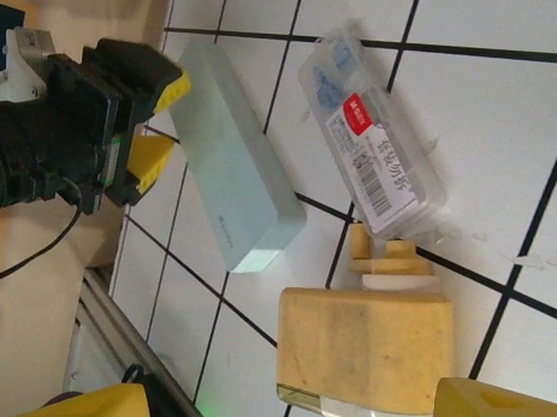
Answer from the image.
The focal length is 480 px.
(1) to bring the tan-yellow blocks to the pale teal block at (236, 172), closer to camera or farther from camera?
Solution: farther
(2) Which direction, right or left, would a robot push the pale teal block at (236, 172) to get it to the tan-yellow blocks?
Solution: right
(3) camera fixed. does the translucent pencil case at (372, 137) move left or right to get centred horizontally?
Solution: left
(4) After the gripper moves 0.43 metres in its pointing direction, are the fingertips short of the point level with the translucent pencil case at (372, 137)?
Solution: nope
